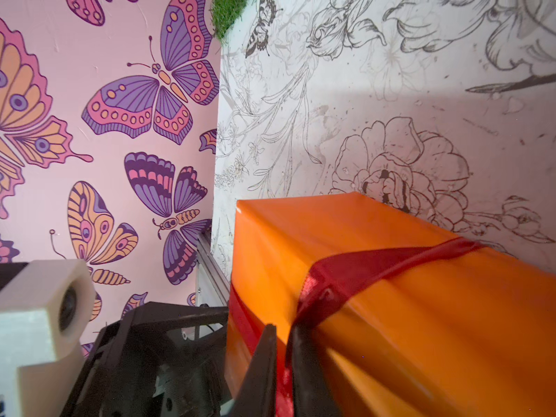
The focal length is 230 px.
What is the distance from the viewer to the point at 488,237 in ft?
0.42

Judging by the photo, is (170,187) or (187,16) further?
(170,187)

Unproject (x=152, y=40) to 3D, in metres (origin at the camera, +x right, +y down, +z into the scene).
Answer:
(-0.224, -0.278, 0.417)

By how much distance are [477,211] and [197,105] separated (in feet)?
1.66

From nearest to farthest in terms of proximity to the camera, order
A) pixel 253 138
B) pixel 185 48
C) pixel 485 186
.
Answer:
pixel 485 186
pixel 253 138
pixel 185 48

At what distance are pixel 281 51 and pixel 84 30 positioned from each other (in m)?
0.34

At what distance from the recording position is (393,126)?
0.17 m

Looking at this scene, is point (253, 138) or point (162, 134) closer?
point (253, 138)

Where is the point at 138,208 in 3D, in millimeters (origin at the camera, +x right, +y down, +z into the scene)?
(-295, -1, 505)

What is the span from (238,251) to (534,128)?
0.522ft

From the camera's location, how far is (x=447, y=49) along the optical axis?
0.445ft

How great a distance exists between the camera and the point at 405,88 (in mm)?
158

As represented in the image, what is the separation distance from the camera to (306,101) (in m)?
0.24

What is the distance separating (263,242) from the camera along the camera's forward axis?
113 millimetres

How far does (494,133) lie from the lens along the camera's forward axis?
122mm

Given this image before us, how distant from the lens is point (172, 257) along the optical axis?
0.59 meters

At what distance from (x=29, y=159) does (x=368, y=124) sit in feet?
1.70
